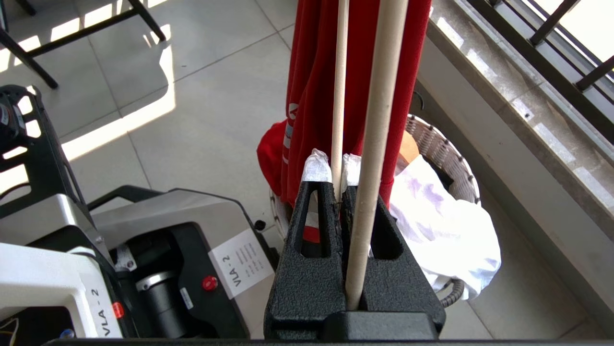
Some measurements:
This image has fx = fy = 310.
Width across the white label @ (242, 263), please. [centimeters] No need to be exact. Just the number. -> 10
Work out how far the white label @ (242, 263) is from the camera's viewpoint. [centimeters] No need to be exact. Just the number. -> 61
